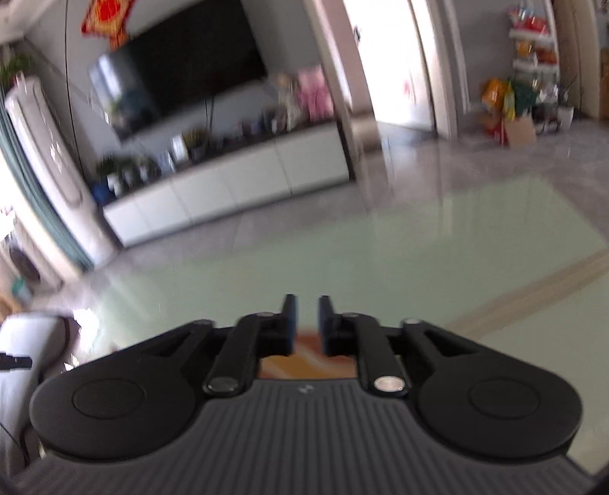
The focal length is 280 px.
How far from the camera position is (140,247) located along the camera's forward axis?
2.15m

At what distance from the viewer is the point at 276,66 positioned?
159.4cm

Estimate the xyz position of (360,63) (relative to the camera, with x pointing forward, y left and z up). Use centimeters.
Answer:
(239.2, -51.4, 179.7)

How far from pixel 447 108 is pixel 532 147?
2.332 feet

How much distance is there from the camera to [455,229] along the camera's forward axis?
0.51 meters

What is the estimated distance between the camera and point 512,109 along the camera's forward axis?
1.42 meters

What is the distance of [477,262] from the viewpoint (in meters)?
0.42

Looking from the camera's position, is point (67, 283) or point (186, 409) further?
point (67, 283)

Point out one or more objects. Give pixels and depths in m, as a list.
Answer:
- table (343, 267): 0.532 m
- white TV cabinet (228, 190): 1.875 m

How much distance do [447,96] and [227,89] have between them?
5.033ft

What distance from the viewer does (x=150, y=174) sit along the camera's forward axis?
7.110 ft

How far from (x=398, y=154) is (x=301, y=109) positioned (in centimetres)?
76.5

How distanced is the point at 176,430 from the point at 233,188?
6.320ft

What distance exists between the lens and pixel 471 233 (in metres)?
0.48

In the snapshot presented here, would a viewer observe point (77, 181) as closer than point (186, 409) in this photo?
No

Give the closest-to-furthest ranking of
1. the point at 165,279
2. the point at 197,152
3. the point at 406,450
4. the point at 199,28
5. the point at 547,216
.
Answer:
the point at 406,450
the point at 547,216
the point at 165,279
the point at 199,28
the point at 197,152

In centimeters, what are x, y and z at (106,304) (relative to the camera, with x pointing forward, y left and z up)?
(68.5, 60.9, -18.2)

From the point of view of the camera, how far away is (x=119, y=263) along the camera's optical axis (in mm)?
2082
